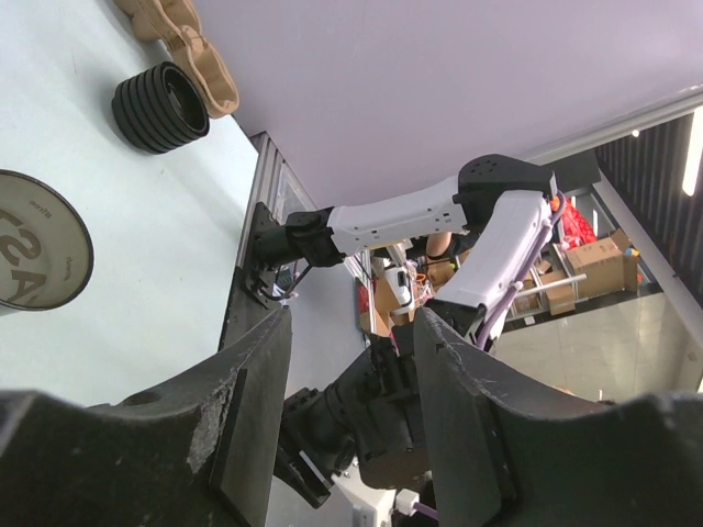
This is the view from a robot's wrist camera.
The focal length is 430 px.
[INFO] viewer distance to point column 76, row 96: 44.9 cm.
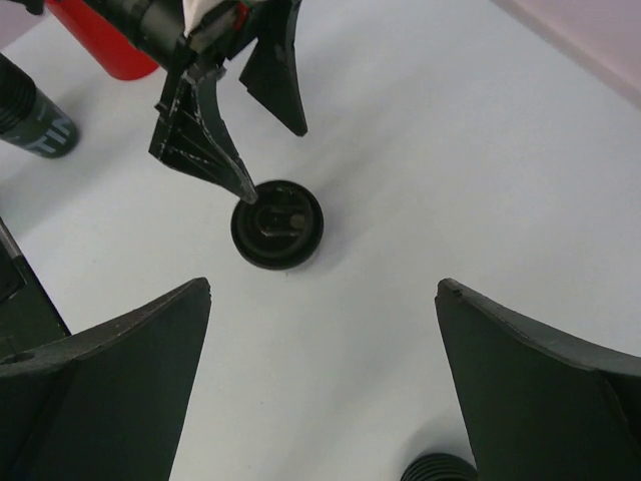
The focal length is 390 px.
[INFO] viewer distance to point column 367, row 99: 50.9 cm.
